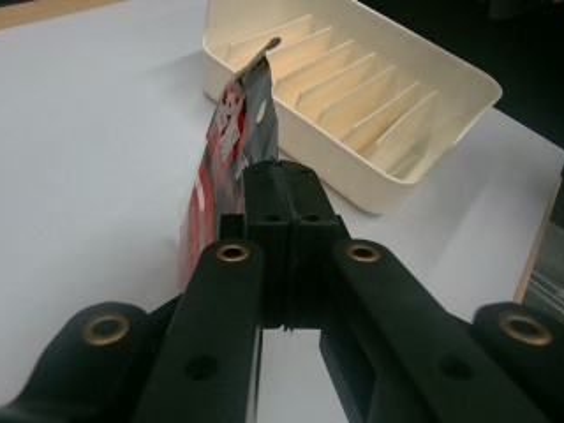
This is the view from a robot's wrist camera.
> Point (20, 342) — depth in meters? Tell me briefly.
That's 0.194 m.
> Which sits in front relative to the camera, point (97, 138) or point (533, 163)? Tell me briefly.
Point (97, 138).
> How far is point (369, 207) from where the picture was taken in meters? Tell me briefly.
That's 0.315 m.
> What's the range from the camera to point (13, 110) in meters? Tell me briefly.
It's roughly 0.293 m from the lens.
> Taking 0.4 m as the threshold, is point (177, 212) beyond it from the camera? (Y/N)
N
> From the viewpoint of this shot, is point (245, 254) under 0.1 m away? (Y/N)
Y
